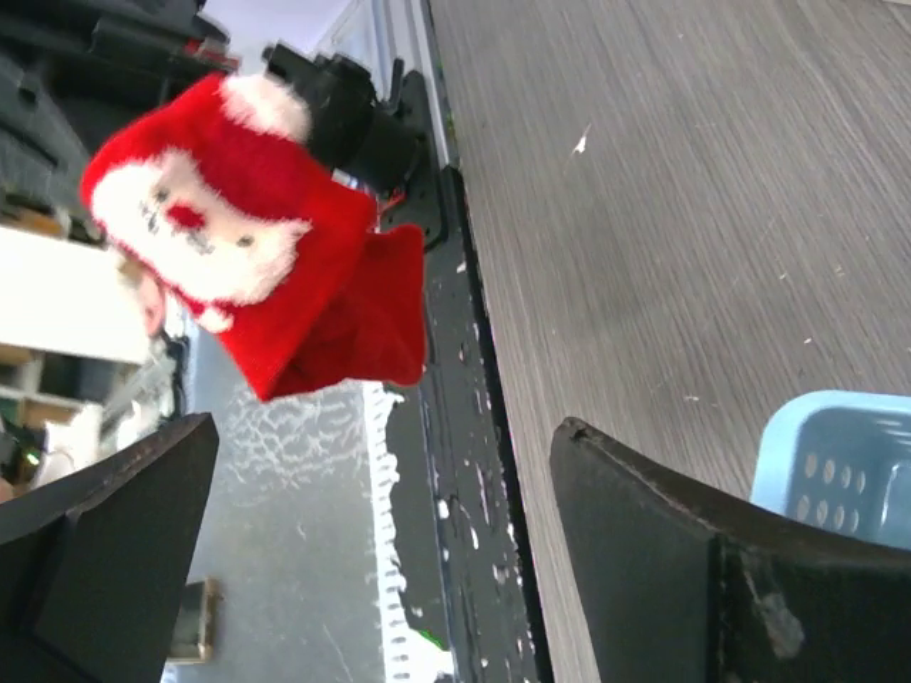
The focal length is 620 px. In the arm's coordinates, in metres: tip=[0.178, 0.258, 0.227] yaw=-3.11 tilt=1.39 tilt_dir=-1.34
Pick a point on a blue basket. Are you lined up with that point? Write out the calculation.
Blue basket: pixel (870, 456)
Going straight down, the gripper lands at: (719, 519)
Error right in the picture ≈ 0.068 m
Error up in the picture ≈ 0.012 m
Picture right, in the arm's axes = (cos(yaw), sin(yaw)) = (cos(-3.11), sin(-3.11)) = (-1.000, -0.032)
Picture up, in the arm's axes = (-sin(yaw), cos(yaw)) = (0.032, -1.000)
Move = error right × picture right + error up × picture up = 0.068 × (-1.000, -0.032) + 0.012 × (0.032, -1.000) = (-0.068, -0.014) m
Goal = tip + move = (0.178, 0.258) + (-0.068, -0.014) = (0.110, 0.244) m
Distance to move = √((-0.068)² + (-0.014)²) = 0.069 m
Lined up (within 0.02 m)? 0.069 ≥ 0.02, so no
